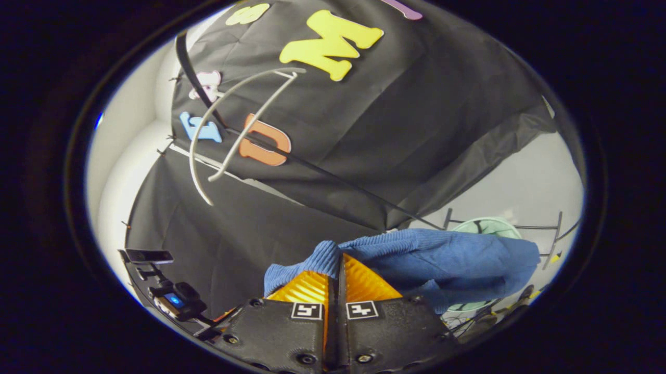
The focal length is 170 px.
**Give the depth of the spot at (340,173) relative to the camera. Answer in centimetres. No need to be exact.**
92

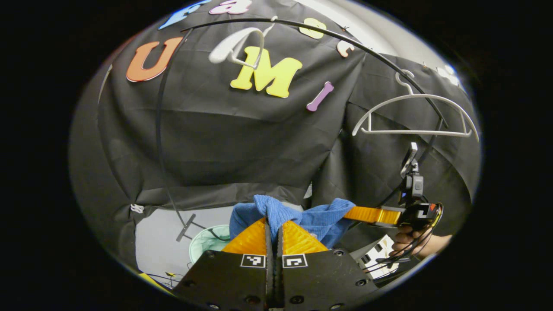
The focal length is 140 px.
**Give the depth of the spot at (358,117) relative to the camera. Answer in centimetres. No need to be exact.**
83

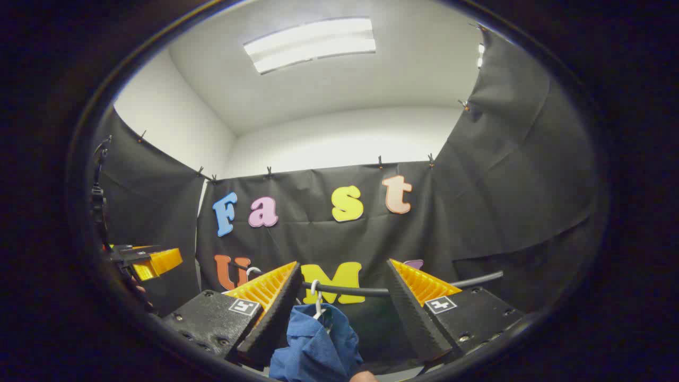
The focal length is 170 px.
**Give the depth of the black rail seen at (360,290) relative to the camera. Answer in centimetres. No need to be exact.**
24

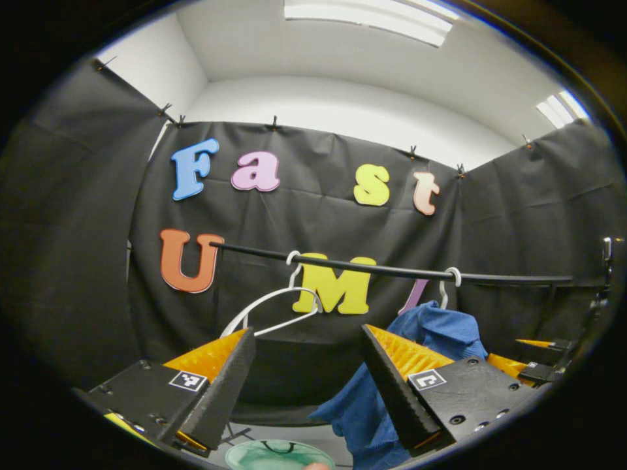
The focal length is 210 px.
**Give the depth of the spot at (344,166) relative to the camera. Answer in centimetres. No need to be exact.**
89

